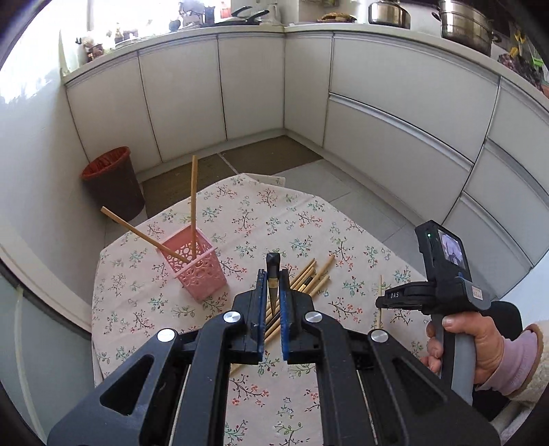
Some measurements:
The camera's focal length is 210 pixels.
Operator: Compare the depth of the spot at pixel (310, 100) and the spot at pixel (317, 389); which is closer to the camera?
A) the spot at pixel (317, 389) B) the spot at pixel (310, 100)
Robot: A
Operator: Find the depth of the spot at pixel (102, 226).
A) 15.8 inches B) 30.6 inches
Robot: B
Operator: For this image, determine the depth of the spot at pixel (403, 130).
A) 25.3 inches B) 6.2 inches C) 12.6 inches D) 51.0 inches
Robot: A
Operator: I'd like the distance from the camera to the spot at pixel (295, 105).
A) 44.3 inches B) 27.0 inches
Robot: A
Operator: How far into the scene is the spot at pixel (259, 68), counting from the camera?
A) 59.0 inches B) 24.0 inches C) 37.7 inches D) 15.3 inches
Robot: C
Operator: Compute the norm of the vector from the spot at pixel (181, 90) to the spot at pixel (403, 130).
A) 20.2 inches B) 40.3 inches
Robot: B
